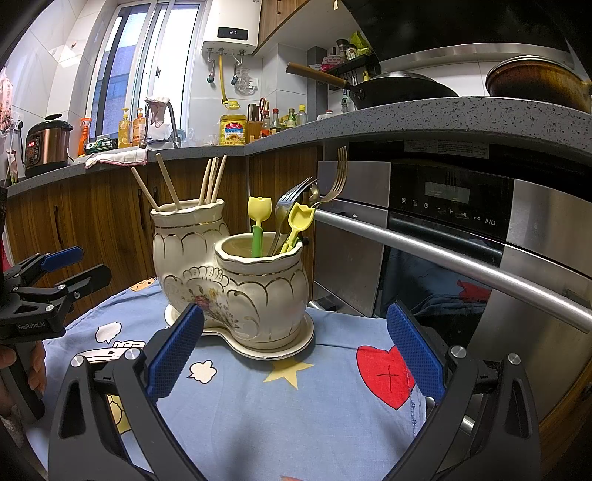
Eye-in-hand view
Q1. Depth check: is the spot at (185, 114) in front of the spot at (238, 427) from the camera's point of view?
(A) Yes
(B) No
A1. (B)

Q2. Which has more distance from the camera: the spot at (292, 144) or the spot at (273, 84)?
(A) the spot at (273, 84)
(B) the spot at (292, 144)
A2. (A)

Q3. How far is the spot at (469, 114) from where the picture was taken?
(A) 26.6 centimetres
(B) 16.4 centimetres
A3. (B)

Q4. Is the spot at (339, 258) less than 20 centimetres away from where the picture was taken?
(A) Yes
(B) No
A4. (B)

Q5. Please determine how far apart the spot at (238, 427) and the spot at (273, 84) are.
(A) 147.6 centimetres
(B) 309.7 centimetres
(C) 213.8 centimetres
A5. (A)

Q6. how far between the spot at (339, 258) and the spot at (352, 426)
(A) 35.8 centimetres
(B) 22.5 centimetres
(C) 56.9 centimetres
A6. (A)

